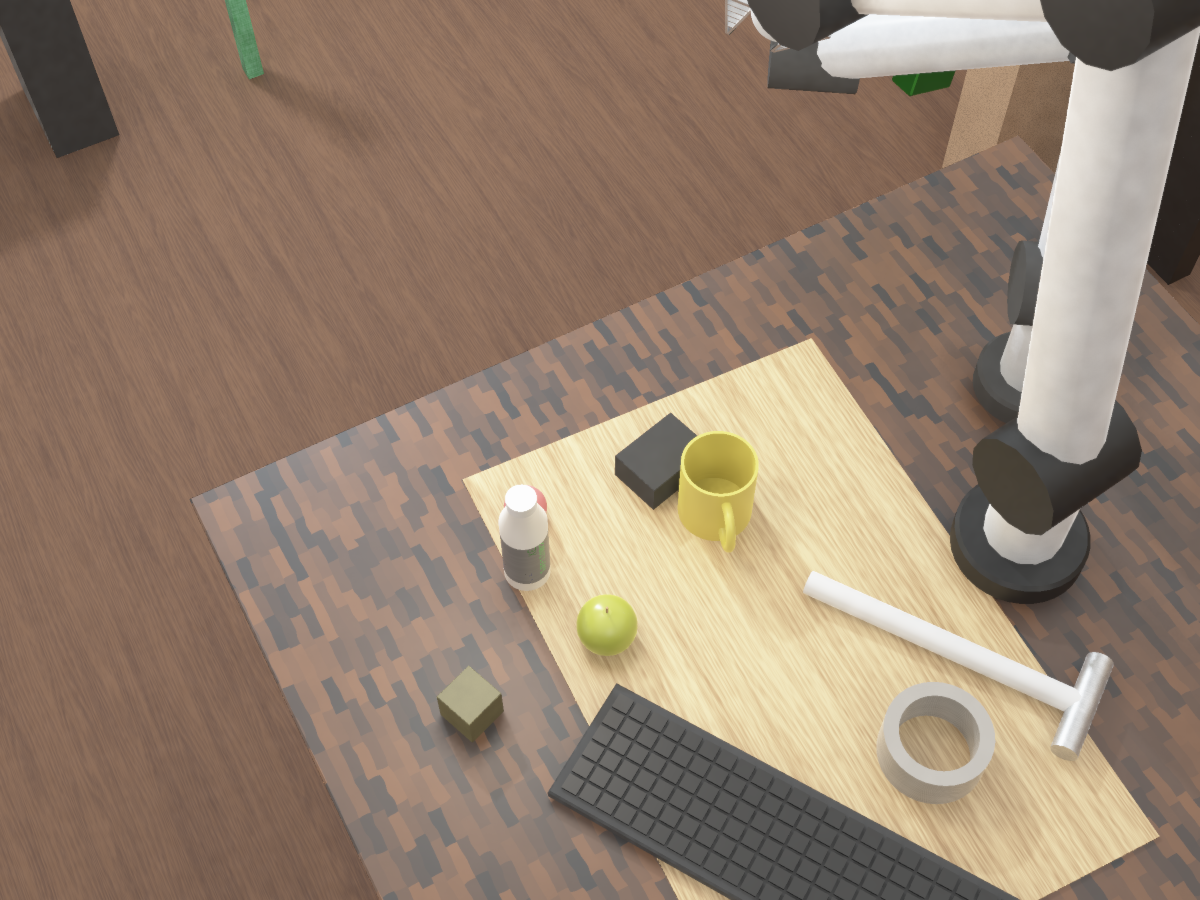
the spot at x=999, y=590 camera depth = 1.6 meters
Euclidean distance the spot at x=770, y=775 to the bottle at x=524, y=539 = 0.3 meters
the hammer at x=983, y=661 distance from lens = 1.5 meters
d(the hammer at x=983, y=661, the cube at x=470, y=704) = 0.5 meters
